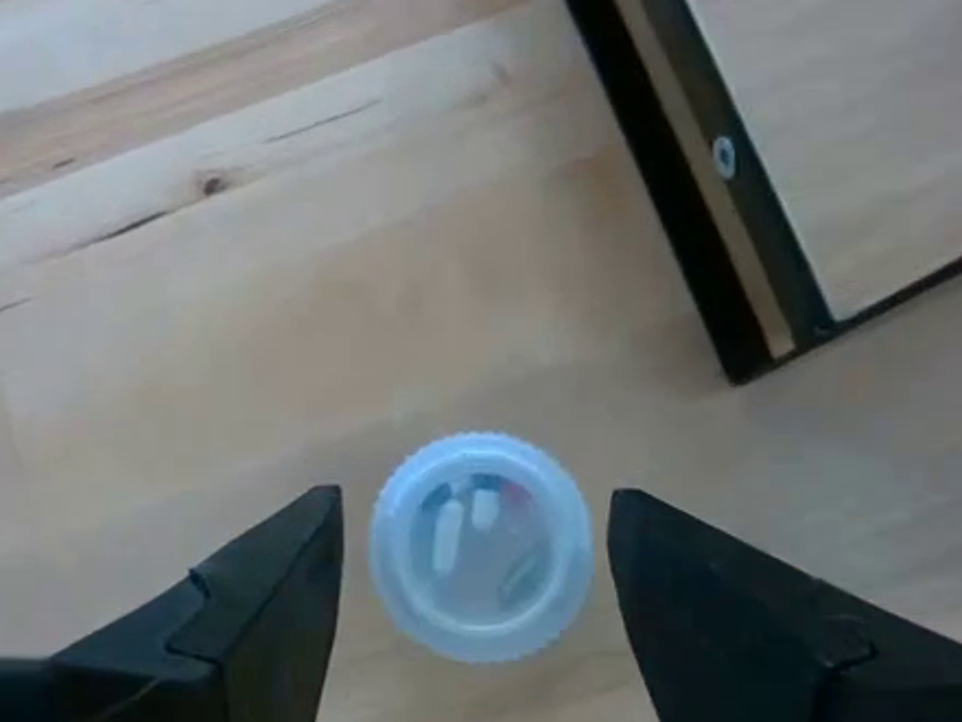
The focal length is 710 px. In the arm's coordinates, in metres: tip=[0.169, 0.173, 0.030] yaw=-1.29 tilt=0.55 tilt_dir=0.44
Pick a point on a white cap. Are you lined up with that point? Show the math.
White cap: pixel (499, 598)
Where the gripper would land: (491, 528)
Gap right in the picture ≈ 0.002 m
Gap up in the picture ≈ -0.012 m
Picture right, in the arm's axes = (cos(yaw), sin(yaw)) = (cos(-1.29), sin(-1.29)) = (0.277, -0.961)
Picture up, in the arm's axes = (-sin(yaw), cos(yaw)) = (0.961, 0.277)
Move = gap right × picture right + gap up × picture up = 0.002 × (0.277, -0.961) + (-0.012) × (0.961, 0.277) = (-0.011, -0.005) m
New position = tip + move = (0.169, 0.173) + (-0.011, -0.005) = (0.158, 0.168) m
Distance to move = √((-0.011)² + (-0.005)²) = 0.012 m
Lined up (within 0.02 m)? 0.012 < 0.02, so yes
